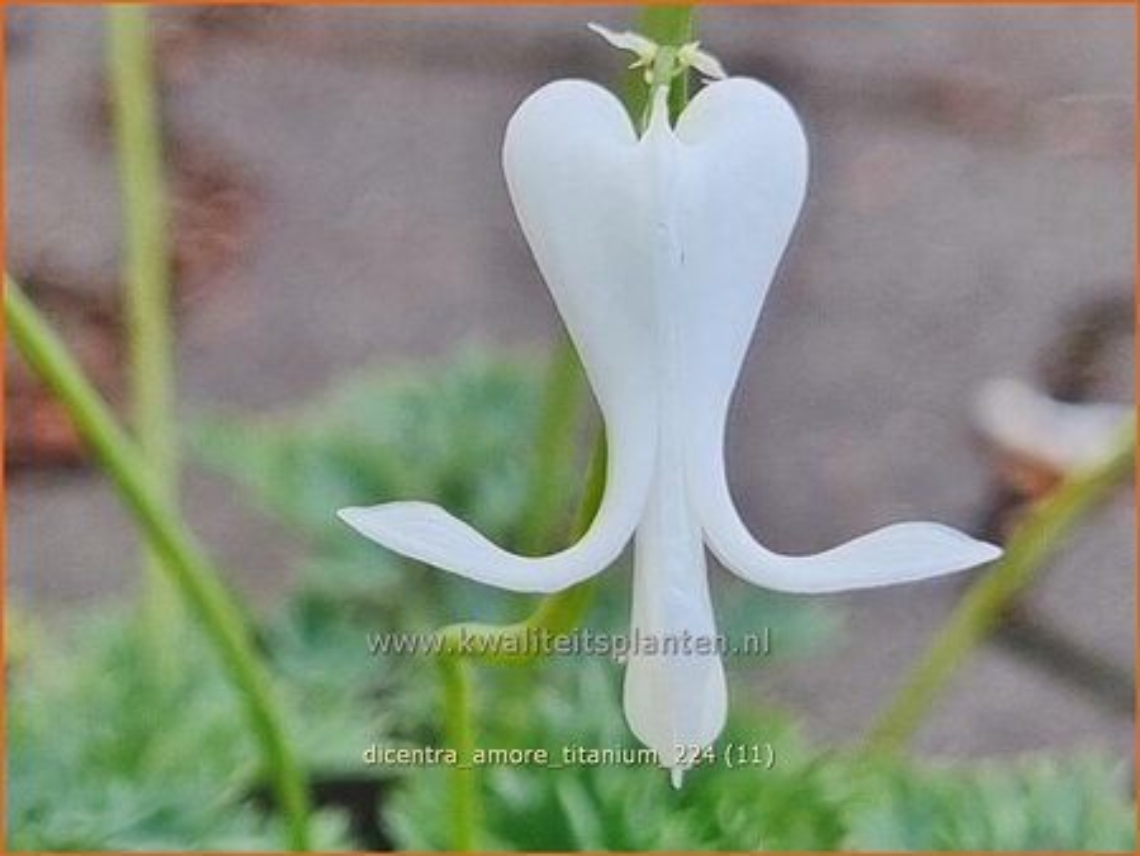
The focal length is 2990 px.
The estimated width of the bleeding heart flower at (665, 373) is 2.2 centimetres.
